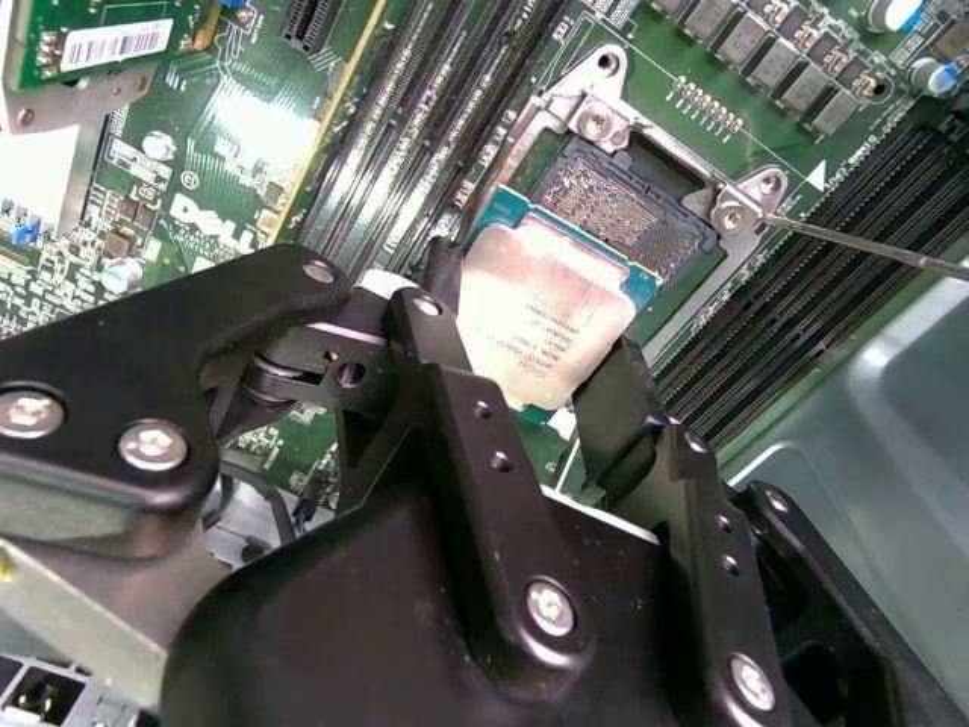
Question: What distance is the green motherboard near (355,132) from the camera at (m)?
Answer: 0.160

